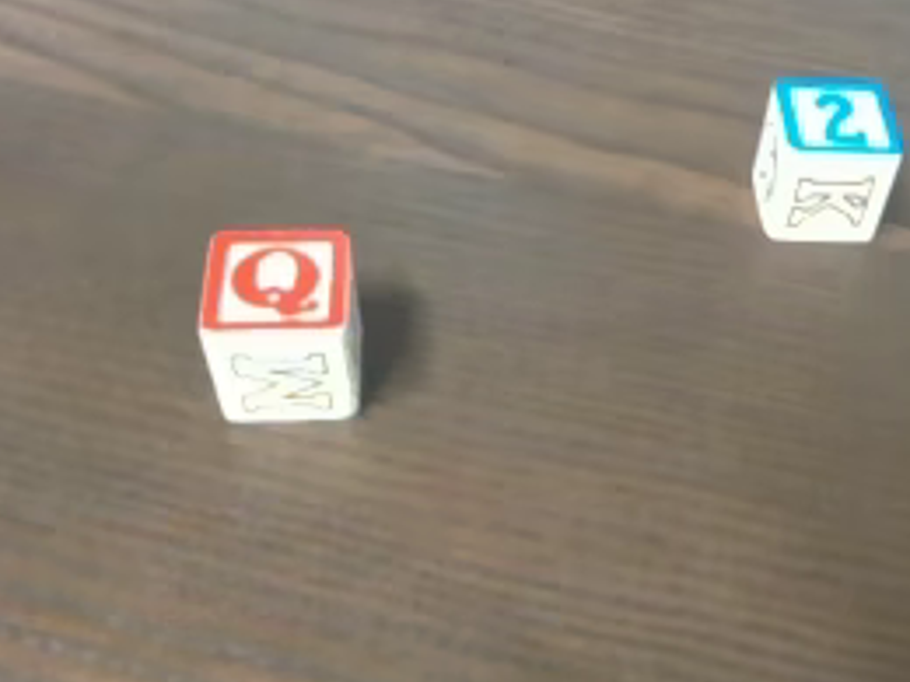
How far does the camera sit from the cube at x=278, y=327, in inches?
9.2
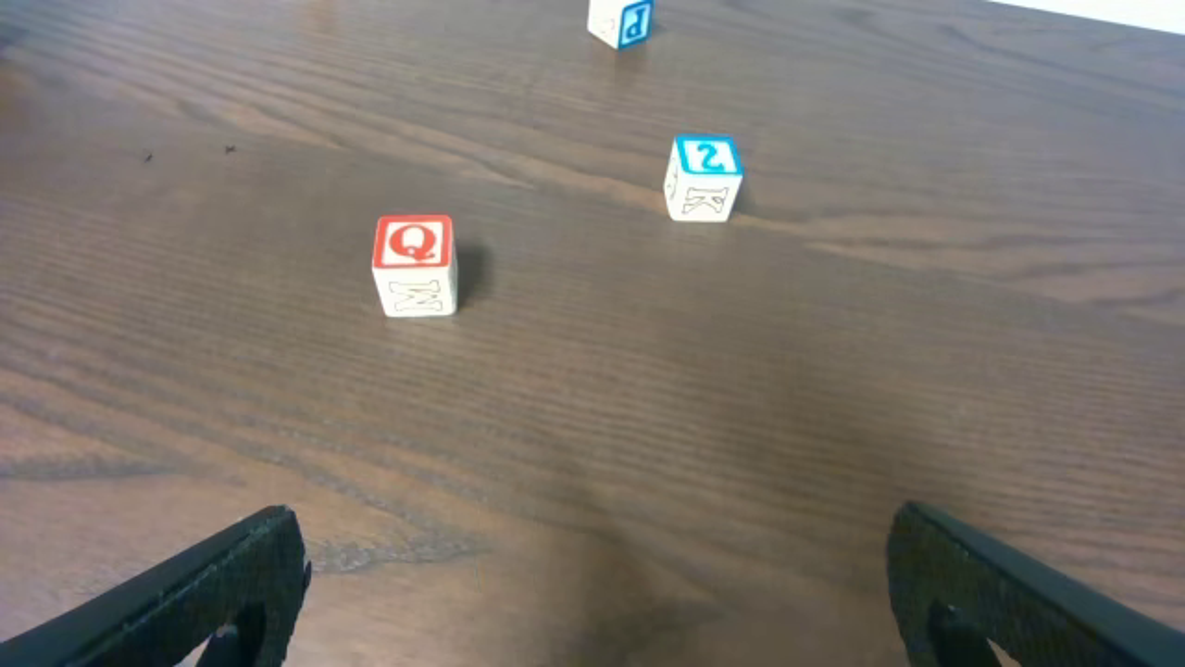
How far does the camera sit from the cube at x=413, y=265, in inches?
9.2
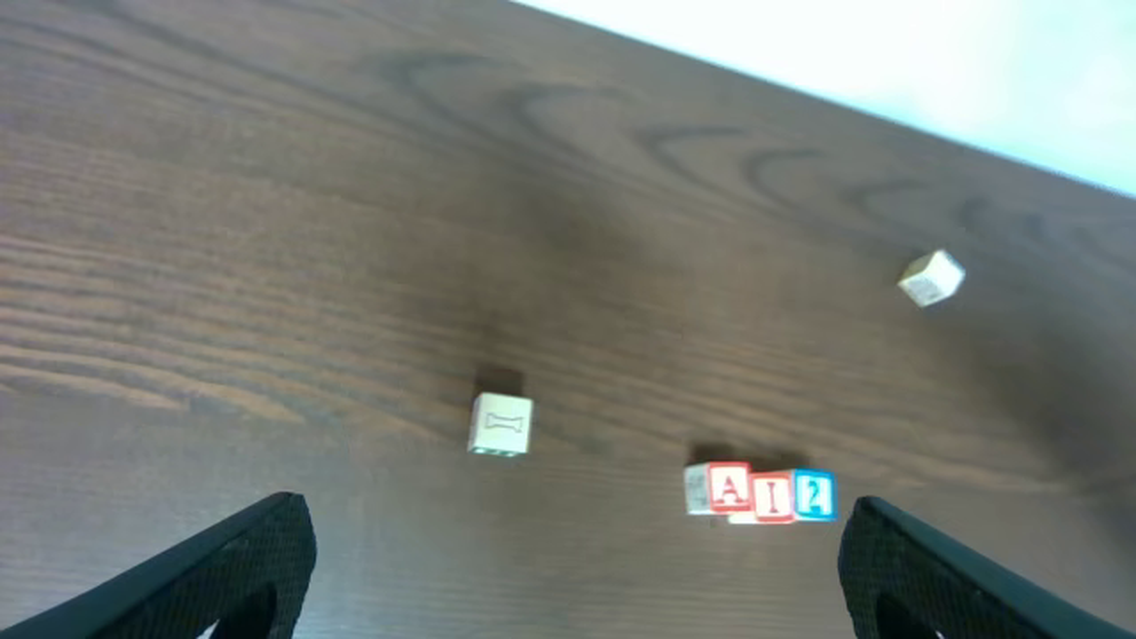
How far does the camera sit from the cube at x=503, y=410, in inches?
12.8
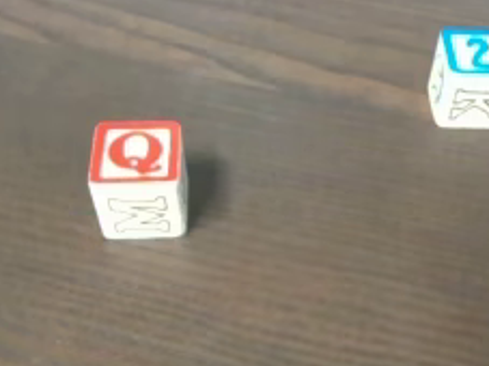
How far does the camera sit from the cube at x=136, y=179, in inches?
9.2
